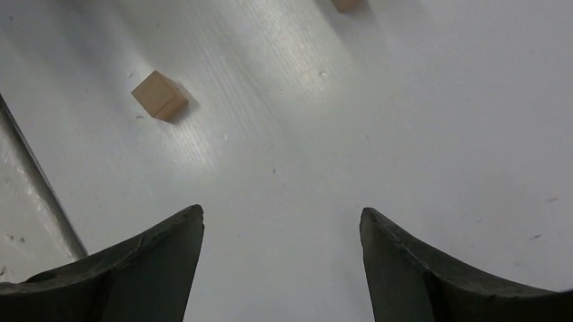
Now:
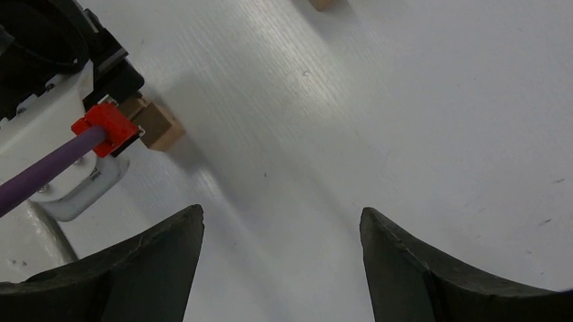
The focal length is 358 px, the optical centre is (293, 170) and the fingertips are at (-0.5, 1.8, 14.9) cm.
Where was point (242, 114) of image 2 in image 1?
[255, 108]
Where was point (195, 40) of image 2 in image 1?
[213, 28]
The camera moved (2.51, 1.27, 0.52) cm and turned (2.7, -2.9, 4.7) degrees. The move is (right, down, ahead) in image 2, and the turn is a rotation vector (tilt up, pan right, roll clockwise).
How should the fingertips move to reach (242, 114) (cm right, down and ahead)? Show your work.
Same point in image 1: (255, 108)
Lens distortion: small
With the camera's turn undone = (255, 108) rotated by (-2.7, 2.9, -4.7) degrees = (269, 128)
Disparity in x = 269 - 242 = 27 px
Pixels from centre = 269 - 293 = -24 px
Depth = (focal length · move right - pixels from centre · move ahead) / disparity = (358 · 2.51 - (-24) · 0.52) / 27 = (898.58 - (-12.48)) / 27 = 911.06 / 27 = 33.7 cm
Right of the camera = (x - centre x) · depth / focal length = (242 - 293) · 33.7 / 358 = -4.8 cm
Down from the camera = (y - centre y) · depth / focal length = (114 - 170) · 33.7 / 358 = -5.3 cm
Offset = (right, down, depth) - fingertips = (-4.8, -5.3, 33.7) - (-0.5, 1.8, 14.9) = (-4.3, -7.1, 18.8) cm
Would the fingertips close on that exact spot? no
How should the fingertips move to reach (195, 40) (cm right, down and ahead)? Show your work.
Same point in image 1: (213, 28)
Lens distortion: small
With the camera's turn undone = (213, 28) rotated by (-2.7, 2.9, -4.7) degrees = (223, 55)
Disparity in x = 223 - 195 = 28 px
Pixels from centre = 223 - 293 = -70 px
Depth = (focal length · move right - pixels from centre · move ahead) / disparity = (358 · 2.51 - (-70) · 0.52) / 28 = (898.58 - (-36.4)) / 28 = 934.98 / 28 = 33.4 cm
Right of the camera = (x - centre x) · depth / focal length = (195 - 293) · 33.4 / 358 = -9.1 cm
Down from the camera = (y - centre y) · depth / focal length = (40 - 170) · 33.4 / 358 = -12.1 cm
Offset = (right, down, depth) - fingertips = (-9.1, -12.1, 33.4) - (-0.5, 1.8, 14.9) = (-8.6, -13.9, 18.5) cm
Would the fingertips close on that exact spot? no
